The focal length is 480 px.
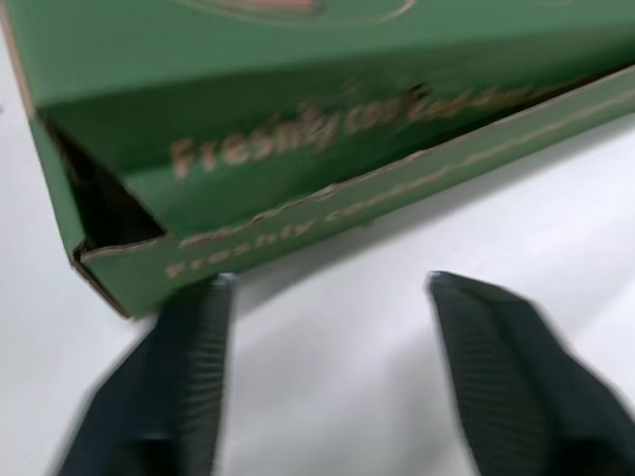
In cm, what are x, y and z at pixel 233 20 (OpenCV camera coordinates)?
(-1.6, -4.2, 9.2)

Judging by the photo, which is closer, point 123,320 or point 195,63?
point 195,63

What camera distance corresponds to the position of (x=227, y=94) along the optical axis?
87 mm

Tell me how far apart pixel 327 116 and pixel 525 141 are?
0.084 m

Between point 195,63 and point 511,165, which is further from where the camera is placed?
point 511,165

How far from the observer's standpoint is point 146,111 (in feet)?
0.266

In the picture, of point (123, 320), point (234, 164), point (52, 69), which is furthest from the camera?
point (123, 320)

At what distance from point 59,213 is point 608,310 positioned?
0.149 m

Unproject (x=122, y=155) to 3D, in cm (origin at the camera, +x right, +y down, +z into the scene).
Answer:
(-3.5, -1.5, 8.5)

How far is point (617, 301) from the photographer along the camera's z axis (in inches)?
5.77

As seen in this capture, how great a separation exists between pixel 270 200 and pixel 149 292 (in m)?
0.040

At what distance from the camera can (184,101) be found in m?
0.083

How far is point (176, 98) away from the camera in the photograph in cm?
8.2

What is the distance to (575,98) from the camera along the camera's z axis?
0.483 ft

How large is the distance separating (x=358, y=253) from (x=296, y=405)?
0.166 feet

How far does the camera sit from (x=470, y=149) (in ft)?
0.467

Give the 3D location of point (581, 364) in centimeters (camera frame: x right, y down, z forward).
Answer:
(3.7, 1.8, 6.9)

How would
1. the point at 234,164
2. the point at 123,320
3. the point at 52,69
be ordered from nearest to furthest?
the point at 52,69 → the point at 234,164 → the point at 123,320

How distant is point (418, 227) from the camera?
156 millimetres

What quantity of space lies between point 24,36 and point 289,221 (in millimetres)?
68

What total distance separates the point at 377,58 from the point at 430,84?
21 mm

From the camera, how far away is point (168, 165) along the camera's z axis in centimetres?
9.2

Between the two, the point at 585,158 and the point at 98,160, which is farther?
the point at 585,158
